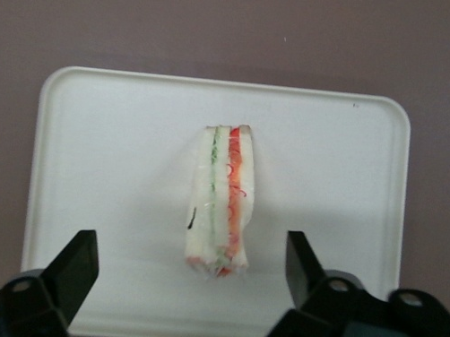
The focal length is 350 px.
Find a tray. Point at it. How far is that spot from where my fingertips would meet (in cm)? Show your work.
Where the fingertips would meet: pixel (194, 237), depth ≈ 16.3 cm
Tray: pixel (119, 133), depth ≈ 35.6 cm
Ahead = object depth - fingertip depth = 35.6 - 16.3 = 19.3 cm
Right of the fingertips ≈ -9.1 cm
Down from the fingertips ≈ -4.6 cm
Distance = √(ahead² + right² + down²) = √(19.3² + (-9.1)² + (-4.6)²) = 21.8 cm
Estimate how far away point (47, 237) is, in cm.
35.0
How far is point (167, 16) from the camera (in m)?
0.36
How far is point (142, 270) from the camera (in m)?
0.35
